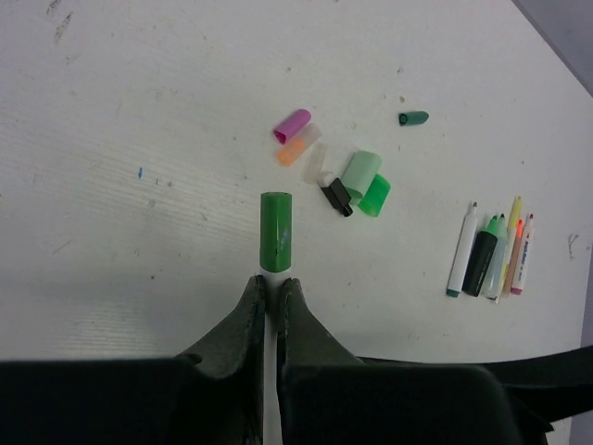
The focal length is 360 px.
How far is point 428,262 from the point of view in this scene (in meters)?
0.373

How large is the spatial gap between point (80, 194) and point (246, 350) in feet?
0.558

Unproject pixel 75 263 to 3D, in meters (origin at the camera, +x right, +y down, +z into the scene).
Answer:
(-0.126, 0.021, 0.199)

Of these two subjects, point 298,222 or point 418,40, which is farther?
point 418,40

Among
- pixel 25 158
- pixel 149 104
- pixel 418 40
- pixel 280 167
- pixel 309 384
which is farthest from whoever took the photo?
pixel 418 40

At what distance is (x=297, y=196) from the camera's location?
28.0cm

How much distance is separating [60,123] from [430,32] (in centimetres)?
34.4

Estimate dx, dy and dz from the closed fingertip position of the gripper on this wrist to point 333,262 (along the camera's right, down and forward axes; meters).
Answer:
(0.034, 0.007, 0.154)

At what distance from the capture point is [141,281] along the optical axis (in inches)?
8.59

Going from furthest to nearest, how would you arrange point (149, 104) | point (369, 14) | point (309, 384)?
point (369, 14) > point (149, 104) > point (309, 384)

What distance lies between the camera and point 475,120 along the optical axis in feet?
1.366

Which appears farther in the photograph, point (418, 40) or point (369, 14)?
point (418, 40)

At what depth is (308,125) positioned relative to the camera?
0.277 m

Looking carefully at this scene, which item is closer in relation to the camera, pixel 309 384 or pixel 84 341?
pixel 309 384

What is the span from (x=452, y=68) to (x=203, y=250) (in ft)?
1.083

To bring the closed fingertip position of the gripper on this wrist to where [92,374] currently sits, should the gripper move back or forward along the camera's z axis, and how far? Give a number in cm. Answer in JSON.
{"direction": "back", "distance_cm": 11.5}

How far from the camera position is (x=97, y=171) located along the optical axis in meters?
0.204

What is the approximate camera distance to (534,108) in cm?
49.6

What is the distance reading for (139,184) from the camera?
216mm

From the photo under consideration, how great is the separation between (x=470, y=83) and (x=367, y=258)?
0.810ft

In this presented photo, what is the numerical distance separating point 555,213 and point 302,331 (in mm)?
597

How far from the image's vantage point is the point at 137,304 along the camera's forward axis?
0.218m

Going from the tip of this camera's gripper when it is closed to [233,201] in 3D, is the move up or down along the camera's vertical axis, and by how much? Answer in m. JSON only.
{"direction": "up", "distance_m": 0.041}

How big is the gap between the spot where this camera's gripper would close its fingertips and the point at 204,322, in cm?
11.7

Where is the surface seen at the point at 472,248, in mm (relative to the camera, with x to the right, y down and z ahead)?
(199, 28, 420)

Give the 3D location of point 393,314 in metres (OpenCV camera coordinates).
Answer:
(0.087, 0.086, 0.346)

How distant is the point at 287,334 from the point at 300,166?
20.5cm
